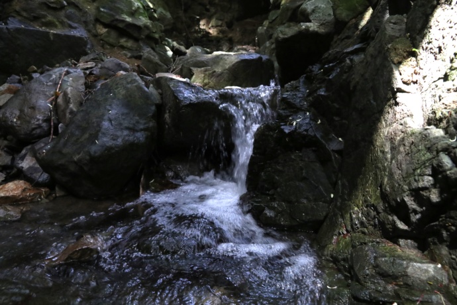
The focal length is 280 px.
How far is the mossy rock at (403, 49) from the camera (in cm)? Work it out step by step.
Endpoints: (389, 57), (411, 43)
True size ~ 25.5 cm
Apparent size = sqrt((411 - 389)**2 + (57 - 43)**2) = 26 px
Depth = focal length * true size / apparent size = 280 * 25.5 / 26 = 274.6 cm
